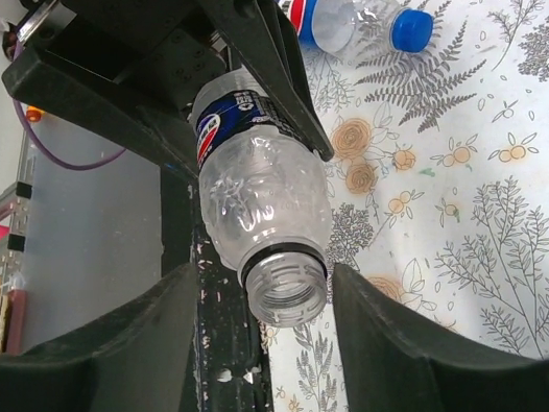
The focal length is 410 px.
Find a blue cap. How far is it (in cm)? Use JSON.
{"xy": [412, 24], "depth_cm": 30.7}
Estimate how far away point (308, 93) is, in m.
0.209
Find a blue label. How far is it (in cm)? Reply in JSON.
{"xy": [241, 110], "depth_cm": 18.2}
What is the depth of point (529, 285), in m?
0.257
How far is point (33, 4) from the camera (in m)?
0.153
